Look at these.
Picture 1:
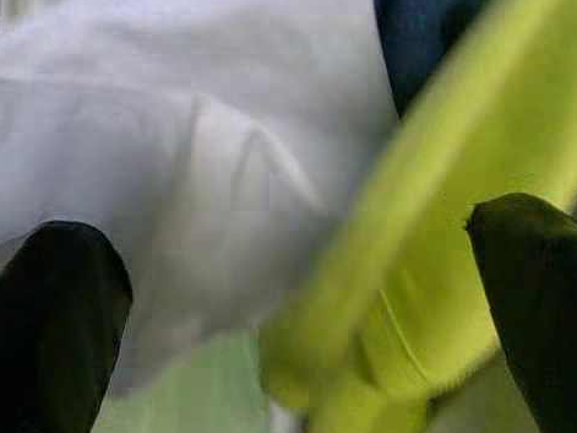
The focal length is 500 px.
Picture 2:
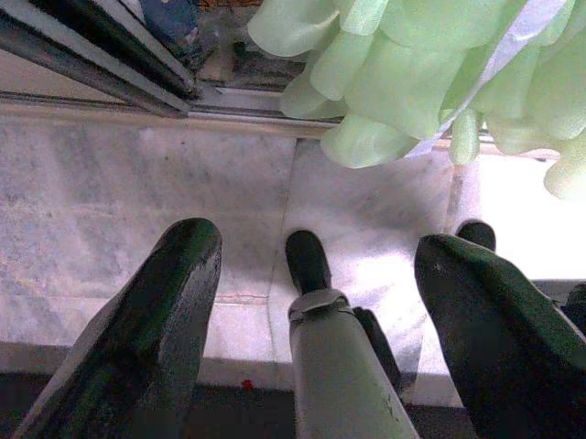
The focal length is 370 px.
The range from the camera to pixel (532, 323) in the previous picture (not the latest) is 3.3in.
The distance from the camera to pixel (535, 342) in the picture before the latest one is 3.3in.
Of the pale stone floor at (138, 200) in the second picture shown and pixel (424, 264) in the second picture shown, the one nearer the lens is pixel (424, 264) in the second picture shown.
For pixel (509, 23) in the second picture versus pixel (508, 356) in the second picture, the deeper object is pixel (509, 23) in the second picture.
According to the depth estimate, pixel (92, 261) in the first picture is 3.1in from the camera.
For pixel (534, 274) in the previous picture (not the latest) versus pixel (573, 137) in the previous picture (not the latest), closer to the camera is pixel (534, 274) in the previous picture (not the latest).
